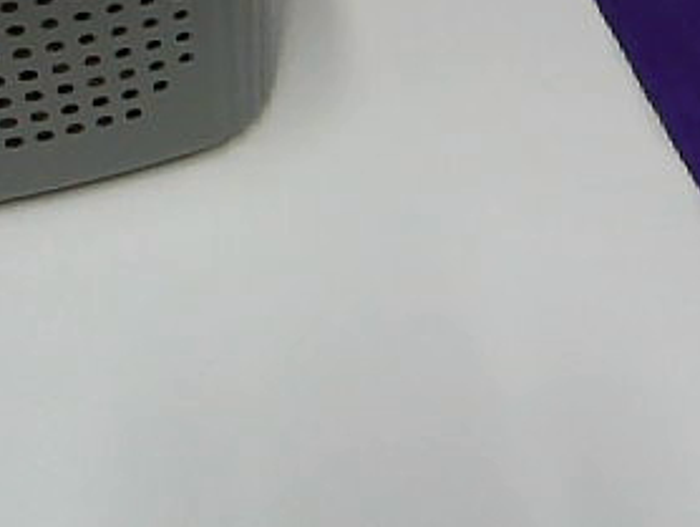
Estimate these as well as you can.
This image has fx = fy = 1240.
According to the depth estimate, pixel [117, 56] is 0.401m from the camera.
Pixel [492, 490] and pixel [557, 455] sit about 0.024m from each other.
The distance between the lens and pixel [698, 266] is 0.431m.
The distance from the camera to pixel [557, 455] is 0.389m.
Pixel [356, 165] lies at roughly 0.455m from the camera.
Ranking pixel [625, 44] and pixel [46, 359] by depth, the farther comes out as pixel [625, 44].
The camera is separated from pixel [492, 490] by 0.382m.
